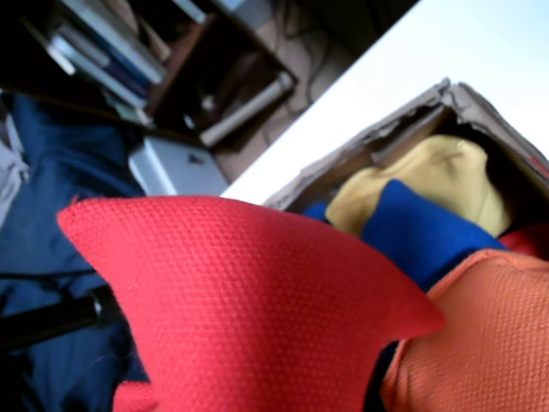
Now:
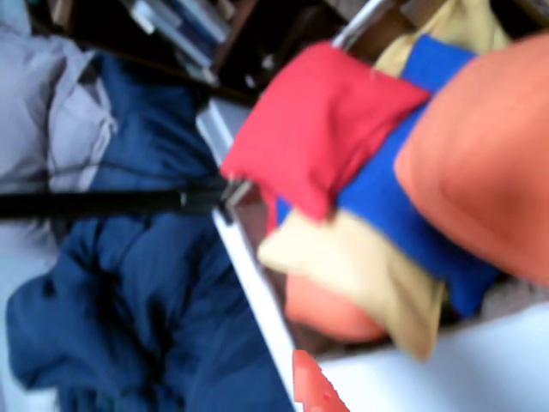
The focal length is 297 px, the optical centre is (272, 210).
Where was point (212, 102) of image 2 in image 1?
[147, 142]
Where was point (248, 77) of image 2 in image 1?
[187, 117]
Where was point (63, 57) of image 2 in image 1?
out of view
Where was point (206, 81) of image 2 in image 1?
[139, 123]
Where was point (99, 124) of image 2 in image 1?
[8, 168]
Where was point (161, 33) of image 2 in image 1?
[85, 73]
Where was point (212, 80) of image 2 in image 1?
[146, 122]
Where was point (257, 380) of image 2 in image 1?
out of view
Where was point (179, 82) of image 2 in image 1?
[107, 123]
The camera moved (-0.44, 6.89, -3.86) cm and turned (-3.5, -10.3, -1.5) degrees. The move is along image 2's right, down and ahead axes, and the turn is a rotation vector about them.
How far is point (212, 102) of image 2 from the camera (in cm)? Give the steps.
Same point in image 1: (147, 142)
Lens distortion: small
Corrected for the turn = (147, 142) rotated by (3.5, 10.3, 1.5) degrees = (207, 125)
Shift in y = 125 - 102 = 23 px
Pixels from centre = 125 - 210 = -85 px
Depth = (focal length * move down - pixels from centre * move ahead) / shift = (297 * 6.89 - (-85) * (-3.86)) / 23 = (2046.33 - 328.1) / 23 = 1718.23 / 23 = 74.7 cm
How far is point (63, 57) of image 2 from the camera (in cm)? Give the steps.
Same point in image 1: out of view, so can't triangulate
Depth: about 68.8 cm
